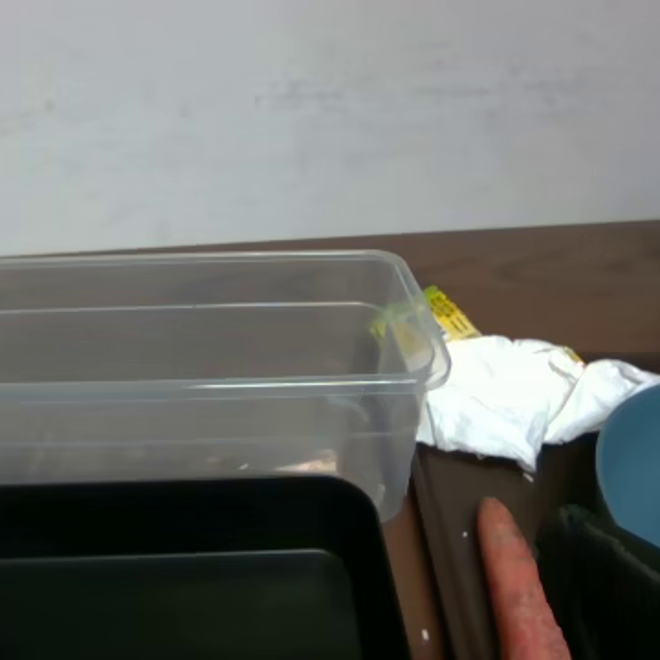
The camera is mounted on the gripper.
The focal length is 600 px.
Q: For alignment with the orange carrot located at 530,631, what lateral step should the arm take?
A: 10.4cm right.
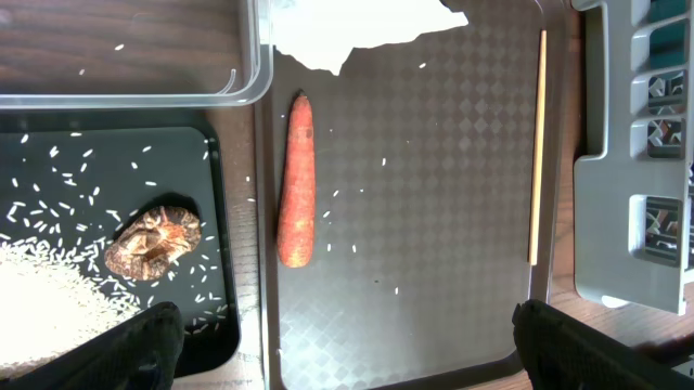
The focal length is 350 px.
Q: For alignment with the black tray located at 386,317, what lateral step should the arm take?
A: 3.3cm right.
